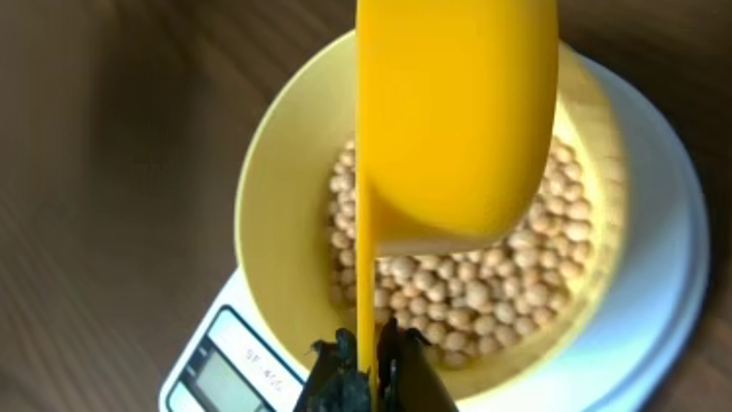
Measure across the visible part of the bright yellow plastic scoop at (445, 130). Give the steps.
True size ≈ 3.0 cm
Opposite edges: (359, 130), (550, 132)
Size in the image = √((550 - 359)² + (132 - 130)²) = 191 px
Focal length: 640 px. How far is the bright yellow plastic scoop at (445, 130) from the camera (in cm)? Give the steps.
Distance from the camera = focal length · true size / size in the image = 640 · 3.0 / 191 = 10.1 cm
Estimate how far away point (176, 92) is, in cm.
35.4
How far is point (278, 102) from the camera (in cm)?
21.3
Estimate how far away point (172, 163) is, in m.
0.339
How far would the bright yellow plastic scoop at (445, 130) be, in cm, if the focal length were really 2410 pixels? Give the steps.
Distance from the camera = focal length · true size / size in the image = 2410 · 3.0 / 191 = 37.9 cm
